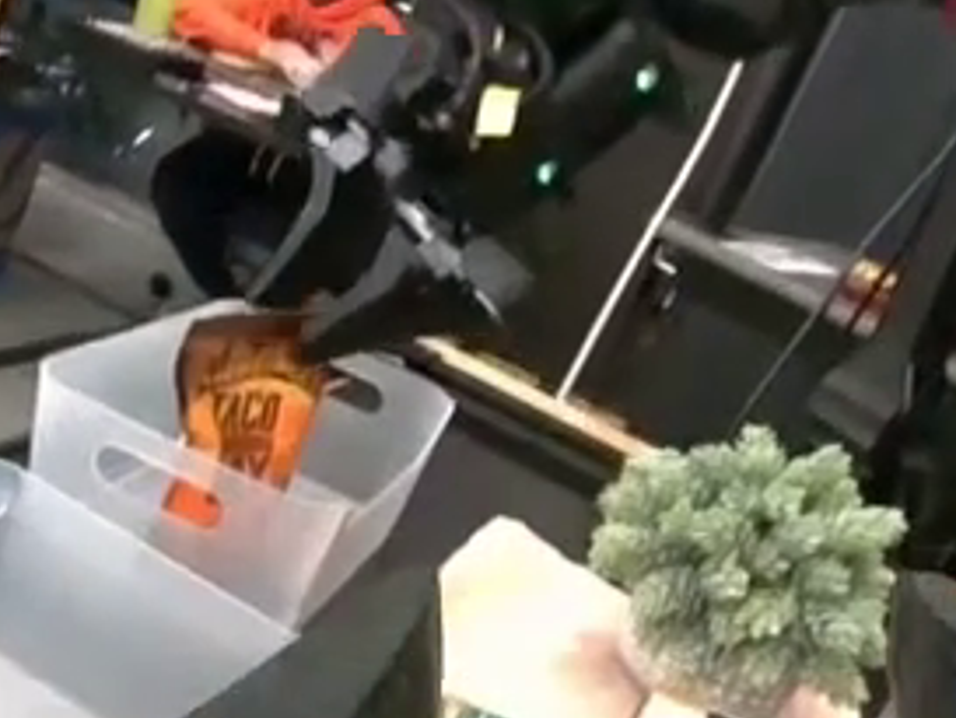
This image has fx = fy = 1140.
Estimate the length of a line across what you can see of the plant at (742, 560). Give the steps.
True size ≈ 12.8 cm
Opposite edges: (725, 683), (761, 430)
Size in the image = sqrt((761 - 725)^2 + (683 - 430)^2) = 256 px
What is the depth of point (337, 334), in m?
0.481
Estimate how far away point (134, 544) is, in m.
0.395
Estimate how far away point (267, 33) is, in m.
2.463
